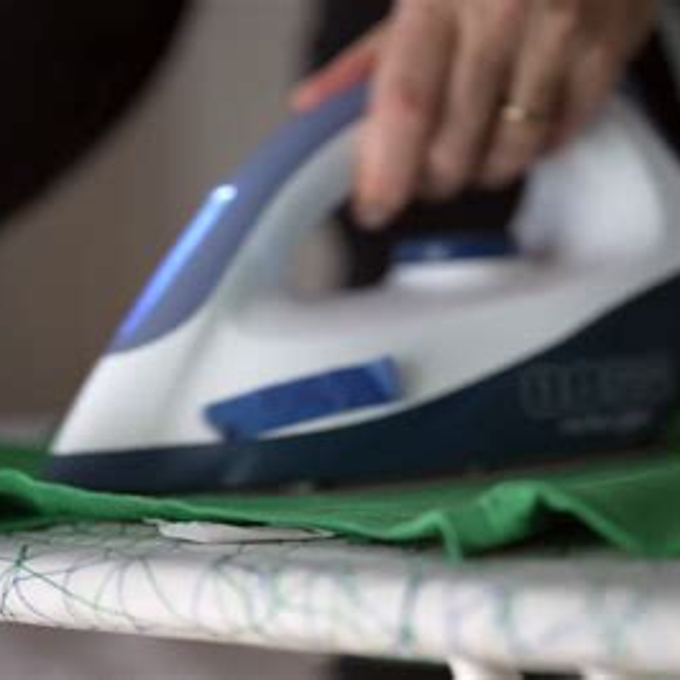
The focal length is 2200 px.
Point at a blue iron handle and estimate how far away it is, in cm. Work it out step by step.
Position in the image: (231, 223)
Edge pixels: (116, 351), (359, 85)
Apparent size = sqrt((359 - 116)^2 + (351 - 85)^2) = 360 px
Actual size ≈ 13.1 cm
Distance from the camera = focal length * actual size / apparent size = 2200 * 13.1 / 360 = 80.1 cm
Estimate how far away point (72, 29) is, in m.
1.069
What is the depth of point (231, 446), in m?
0.775
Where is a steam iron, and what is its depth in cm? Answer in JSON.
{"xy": [415, 333], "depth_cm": 81.7}
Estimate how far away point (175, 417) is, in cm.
76.9
